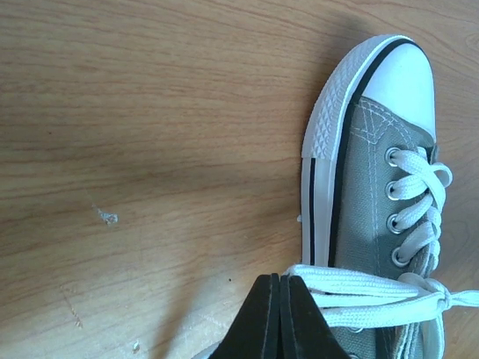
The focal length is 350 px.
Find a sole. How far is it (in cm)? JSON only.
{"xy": [322, 154], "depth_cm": 17.0}
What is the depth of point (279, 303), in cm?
7.8
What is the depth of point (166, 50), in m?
0.140
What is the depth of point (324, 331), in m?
0.064
